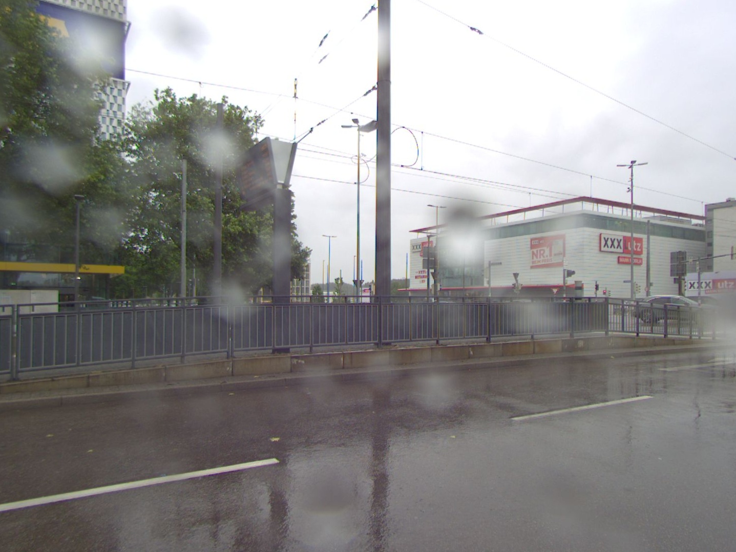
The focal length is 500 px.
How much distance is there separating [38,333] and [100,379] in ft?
3.18

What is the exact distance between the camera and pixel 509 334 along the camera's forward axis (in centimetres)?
1159

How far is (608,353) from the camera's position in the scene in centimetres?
1223

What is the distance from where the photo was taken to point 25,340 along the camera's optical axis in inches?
253

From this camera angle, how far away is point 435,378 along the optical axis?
9.96 metres

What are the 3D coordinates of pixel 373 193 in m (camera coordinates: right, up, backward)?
(0.09, 1.57, -10.12)

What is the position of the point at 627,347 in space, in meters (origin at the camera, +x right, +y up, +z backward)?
(6.51, -1.75, -12.85)

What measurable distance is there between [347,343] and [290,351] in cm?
130

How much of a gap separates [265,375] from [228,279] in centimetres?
3146

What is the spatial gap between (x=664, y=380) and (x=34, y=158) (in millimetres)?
32228

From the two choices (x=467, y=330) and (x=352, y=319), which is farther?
(x=467, y=330)

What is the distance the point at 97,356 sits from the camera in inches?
269

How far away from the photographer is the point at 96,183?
94.9ft

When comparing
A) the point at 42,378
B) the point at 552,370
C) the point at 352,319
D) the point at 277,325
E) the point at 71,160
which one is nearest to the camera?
the point at 42,378

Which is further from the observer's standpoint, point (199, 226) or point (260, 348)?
point (199, 226)

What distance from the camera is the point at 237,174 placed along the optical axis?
9773 millimetres

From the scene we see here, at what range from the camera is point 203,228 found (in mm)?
35266

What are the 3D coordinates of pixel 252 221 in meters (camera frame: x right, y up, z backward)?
(-8.44, 3.81, -36.73)

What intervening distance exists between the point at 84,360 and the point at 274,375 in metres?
2.67

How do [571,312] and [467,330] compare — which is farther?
[571,312]

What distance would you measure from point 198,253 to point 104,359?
101 feet

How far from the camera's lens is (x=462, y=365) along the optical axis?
977 cm

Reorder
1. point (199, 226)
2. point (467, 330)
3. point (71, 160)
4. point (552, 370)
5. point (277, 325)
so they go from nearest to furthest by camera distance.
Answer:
point (277, 325) → point (467, 330) → point (552, 370) → point (71, 160) → point (199, 226)
